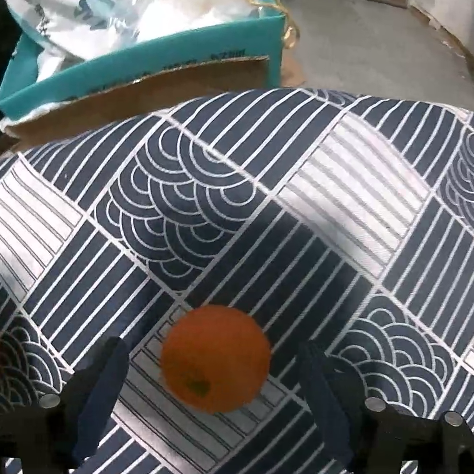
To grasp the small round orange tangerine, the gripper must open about 4.2 cm.
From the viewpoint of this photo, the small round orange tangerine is 10.5 cm away.
